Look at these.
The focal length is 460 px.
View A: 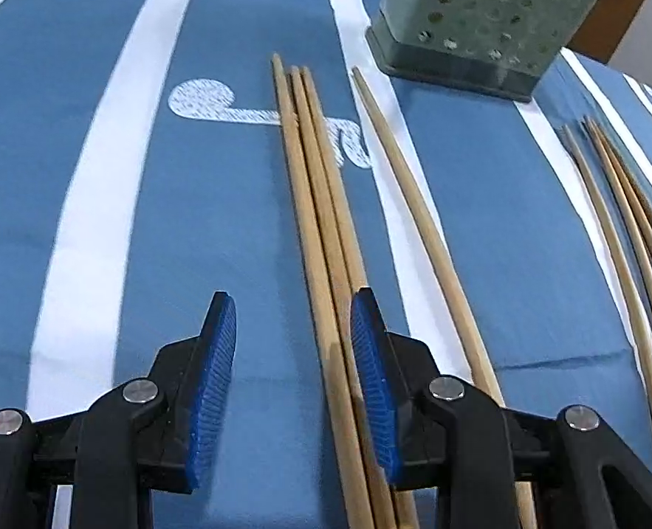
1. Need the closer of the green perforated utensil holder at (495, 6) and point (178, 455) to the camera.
point (178, 455)
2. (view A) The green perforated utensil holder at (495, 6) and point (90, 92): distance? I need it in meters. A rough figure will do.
0.23 metres
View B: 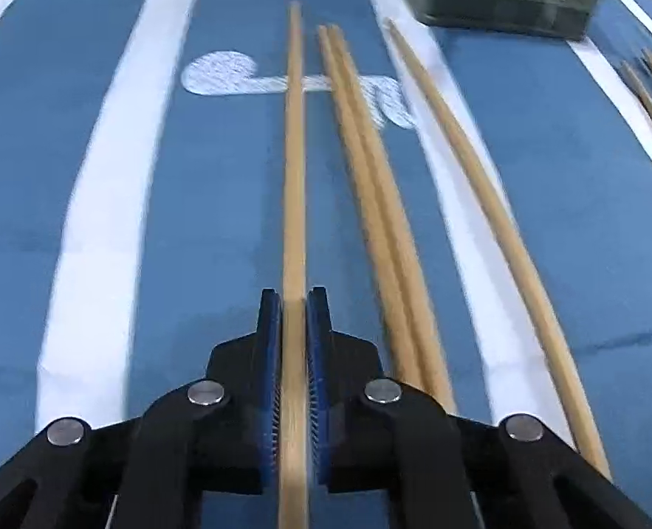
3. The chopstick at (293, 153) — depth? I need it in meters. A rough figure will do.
0.16 metres
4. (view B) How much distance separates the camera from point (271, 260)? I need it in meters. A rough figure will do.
0.14 metres
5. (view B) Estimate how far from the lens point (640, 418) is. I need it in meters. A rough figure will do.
0.12 metres
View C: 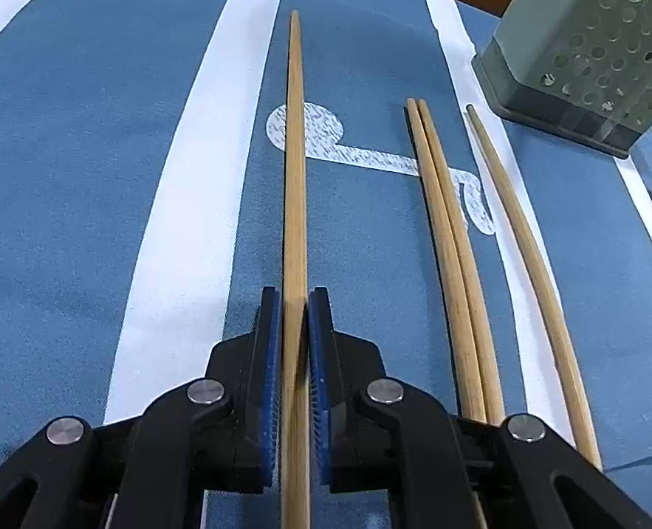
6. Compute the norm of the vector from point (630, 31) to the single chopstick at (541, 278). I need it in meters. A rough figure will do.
0.14 metres
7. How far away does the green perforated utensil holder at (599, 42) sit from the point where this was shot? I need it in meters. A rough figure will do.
0.19 metres
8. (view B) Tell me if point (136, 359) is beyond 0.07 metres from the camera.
yes
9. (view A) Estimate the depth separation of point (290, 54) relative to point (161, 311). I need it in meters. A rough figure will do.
0.10 metres
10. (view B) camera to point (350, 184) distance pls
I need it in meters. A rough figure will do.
0.16 metres
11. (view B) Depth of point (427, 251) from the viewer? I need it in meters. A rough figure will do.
0.15 metres
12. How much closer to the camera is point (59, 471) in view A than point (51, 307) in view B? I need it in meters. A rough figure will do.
0.06 metres
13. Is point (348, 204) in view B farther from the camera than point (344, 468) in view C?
yes
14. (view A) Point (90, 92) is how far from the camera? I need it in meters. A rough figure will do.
0.19 metres
